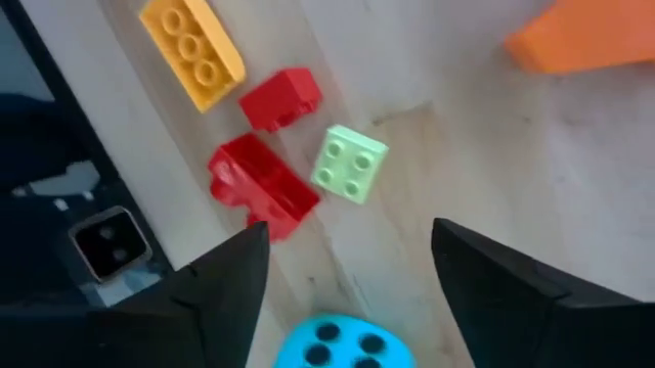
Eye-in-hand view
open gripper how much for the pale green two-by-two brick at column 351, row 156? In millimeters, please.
31 millimeters
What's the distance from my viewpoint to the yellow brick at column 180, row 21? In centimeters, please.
17.8 centimeters
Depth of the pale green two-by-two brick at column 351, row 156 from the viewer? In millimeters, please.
174 millimeters
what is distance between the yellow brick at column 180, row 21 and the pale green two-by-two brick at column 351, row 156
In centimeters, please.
11.7 centimeters
